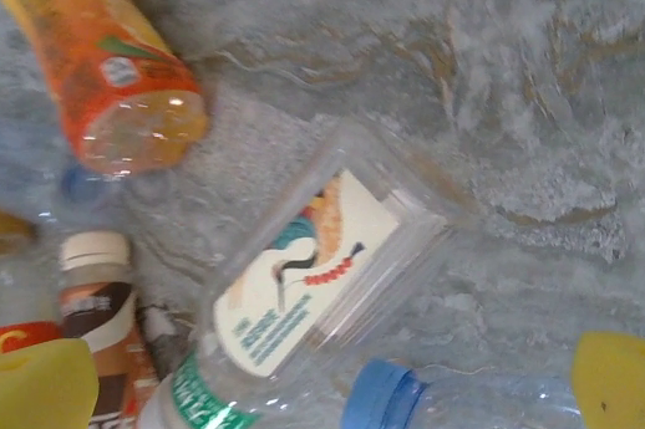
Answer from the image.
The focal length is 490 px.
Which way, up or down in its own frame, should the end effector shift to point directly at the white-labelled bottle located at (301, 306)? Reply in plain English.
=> In the gripper's frame, pointing straight at the white-labelled bottle located at (301, 306) requires the gripper to move down.
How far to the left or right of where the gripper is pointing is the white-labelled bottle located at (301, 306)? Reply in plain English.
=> With respect to the gripper tips, the lateral displacement of the white-labelled bottle located at (301, 306) is 1.0 centimetres to the left.
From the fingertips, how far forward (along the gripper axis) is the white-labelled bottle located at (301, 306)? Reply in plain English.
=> In the pointing direction, the distance still to close between the jaws and the white-labelled bottle located at (301, 306) is 5.4 centimetres.
